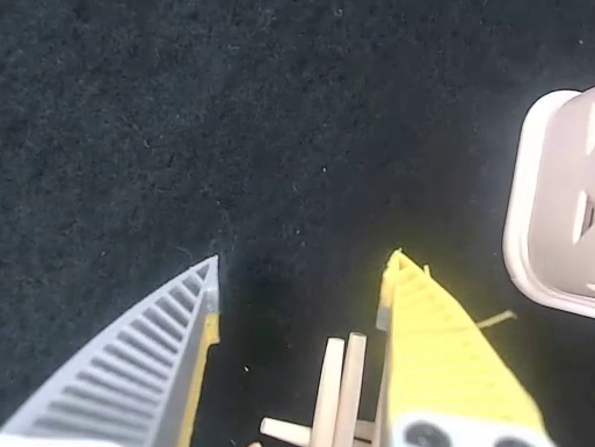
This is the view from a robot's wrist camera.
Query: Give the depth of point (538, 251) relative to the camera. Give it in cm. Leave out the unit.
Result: 15.3
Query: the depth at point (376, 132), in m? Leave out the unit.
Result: 0.162
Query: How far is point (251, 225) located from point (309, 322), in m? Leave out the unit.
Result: 0.032
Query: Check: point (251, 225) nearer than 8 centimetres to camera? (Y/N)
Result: N
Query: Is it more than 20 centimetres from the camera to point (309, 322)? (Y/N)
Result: N
